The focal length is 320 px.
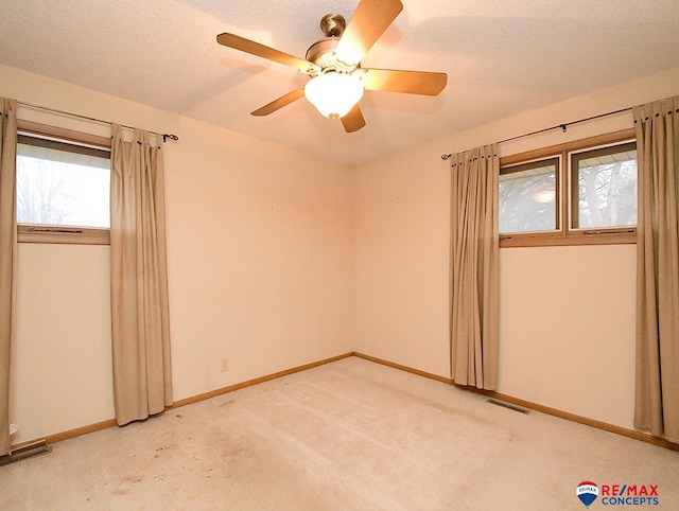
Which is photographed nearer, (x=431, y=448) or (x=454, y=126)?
(x=431, y=448)

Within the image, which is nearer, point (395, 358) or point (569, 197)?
point (569, 197)

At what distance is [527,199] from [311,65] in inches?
91.7

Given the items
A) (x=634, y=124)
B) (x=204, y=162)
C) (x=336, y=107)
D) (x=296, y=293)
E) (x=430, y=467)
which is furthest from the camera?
(x=296, y=293)

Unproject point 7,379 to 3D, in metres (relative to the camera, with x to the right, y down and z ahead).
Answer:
(-2.10, 0.78, 2.05)

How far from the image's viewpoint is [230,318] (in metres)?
3.21

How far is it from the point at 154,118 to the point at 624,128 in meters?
3.71

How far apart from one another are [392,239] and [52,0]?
3.31 metres

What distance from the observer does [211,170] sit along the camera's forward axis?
3.10m

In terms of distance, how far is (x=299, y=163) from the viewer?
12.6 ft

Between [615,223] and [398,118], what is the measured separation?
193 centimetres

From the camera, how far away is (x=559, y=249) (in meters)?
2.68

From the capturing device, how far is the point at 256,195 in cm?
343

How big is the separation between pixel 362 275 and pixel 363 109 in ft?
7.10

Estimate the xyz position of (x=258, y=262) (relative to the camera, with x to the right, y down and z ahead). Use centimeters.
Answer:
(-86, 7, 344)

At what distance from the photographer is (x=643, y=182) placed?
2260 mm

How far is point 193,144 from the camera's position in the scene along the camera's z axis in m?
2.98

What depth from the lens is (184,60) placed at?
6.91ft

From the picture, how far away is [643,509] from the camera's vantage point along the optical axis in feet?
5.41

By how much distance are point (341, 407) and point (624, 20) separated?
3.19 metres

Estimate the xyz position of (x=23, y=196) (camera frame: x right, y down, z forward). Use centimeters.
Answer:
(-218, -41, 223)

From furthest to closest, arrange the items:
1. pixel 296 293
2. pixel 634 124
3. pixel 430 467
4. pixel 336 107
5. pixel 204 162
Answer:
pixel 296 293 → pixel 204 162 → pixel 634 124 → pixel 430 467 → pixel 336 107

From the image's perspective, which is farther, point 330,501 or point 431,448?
point 431,448
